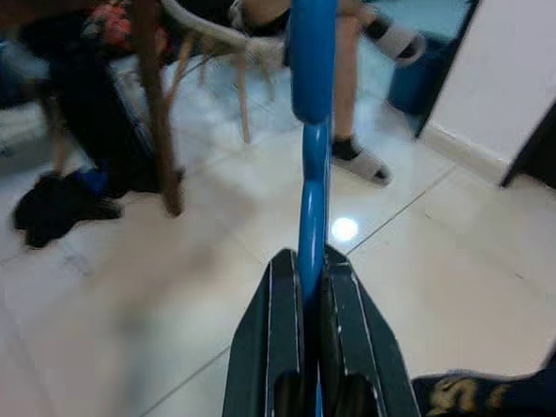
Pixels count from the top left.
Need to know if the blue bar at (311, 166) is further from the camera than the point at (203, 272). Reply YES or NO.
NO.
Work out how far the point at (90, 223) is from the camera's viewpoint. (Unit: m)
Its depth is about 1.079 meters.
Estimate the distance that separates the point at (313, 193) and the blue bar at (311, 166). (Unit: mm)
approx 7 millimeters
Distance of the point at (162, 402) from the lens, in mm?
804 millimeters.
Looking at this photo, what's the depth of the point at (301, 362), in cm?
6.8 centimeters, roughly.
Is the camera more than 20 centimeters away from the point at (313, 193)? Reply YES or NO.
NO.
